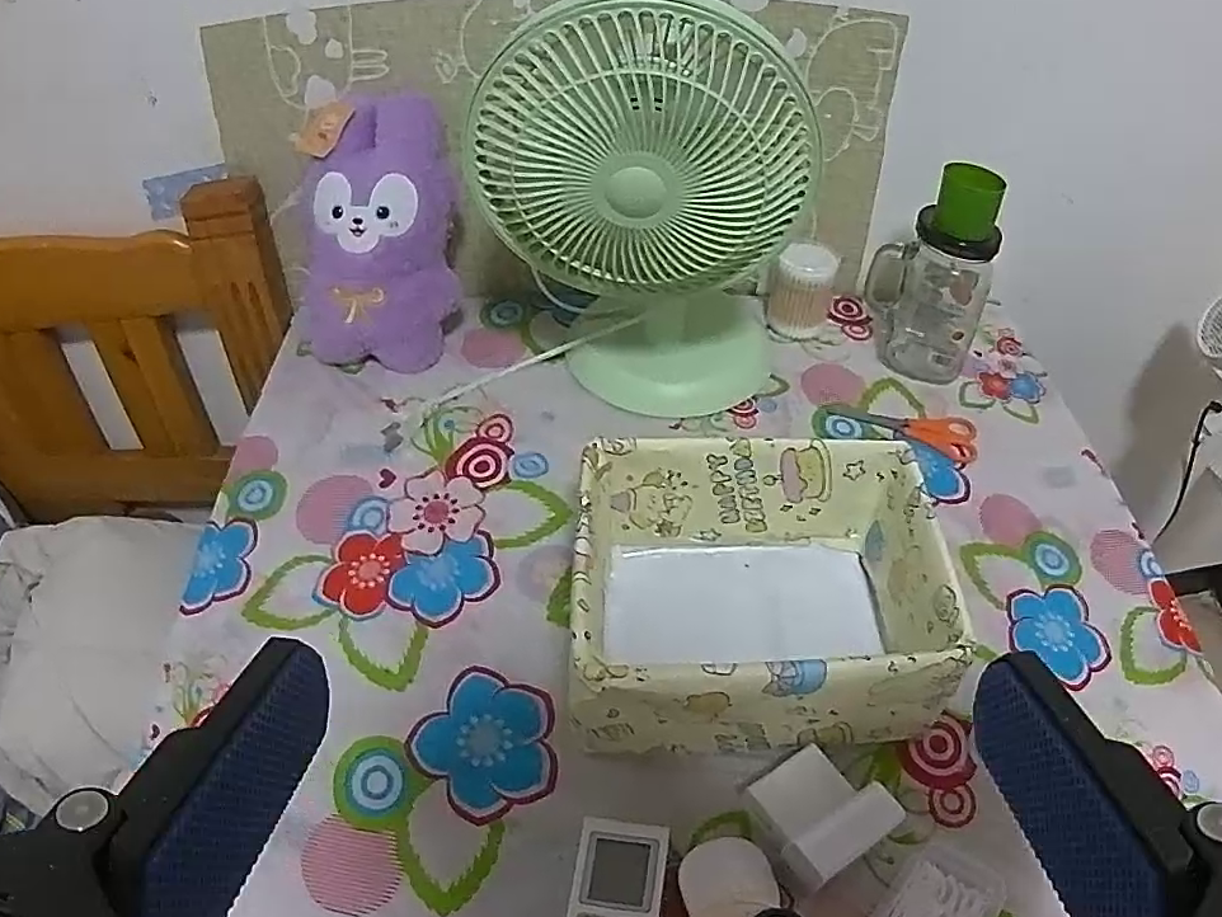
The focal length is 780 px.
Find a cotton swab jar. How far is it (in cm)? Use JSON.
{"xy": [800, 288], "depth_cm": 65.8}
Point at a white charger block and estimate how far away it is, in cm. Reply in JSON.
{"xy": [822, 812], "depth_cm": 35.9}
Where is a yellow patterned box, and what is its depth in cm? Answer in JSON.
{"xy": [764, 625], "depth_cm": 46.3}
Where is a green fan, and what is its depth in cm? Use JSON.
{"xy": [649, 196], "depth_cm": 43.7}
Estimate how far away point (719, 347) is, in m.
0.645
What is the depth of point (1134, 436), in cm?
95.5
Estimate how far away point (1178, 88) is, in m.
0.615
